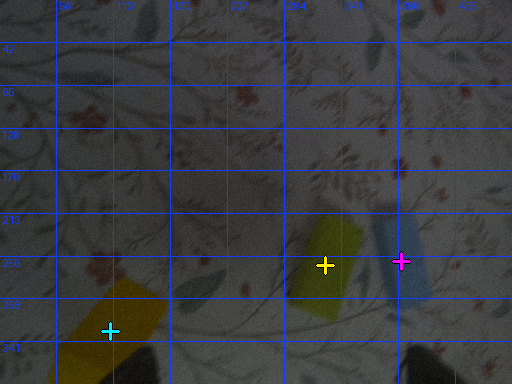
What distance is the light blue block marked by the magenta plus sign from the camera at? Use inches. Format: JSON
{"value_in": 7.3}

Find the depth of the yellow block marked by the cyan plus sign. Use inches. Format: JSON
{"value_in": 4.9}

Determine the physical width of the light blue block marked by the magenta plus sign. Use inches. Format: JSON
{"value_in": 1.3}

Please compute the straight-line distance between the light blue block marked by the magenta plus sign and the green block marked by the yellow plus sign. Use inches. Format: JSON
{"value_in": 2.3}

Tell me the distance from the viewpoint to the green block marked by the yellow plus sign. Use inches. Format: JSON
{"value_in": 6.6}

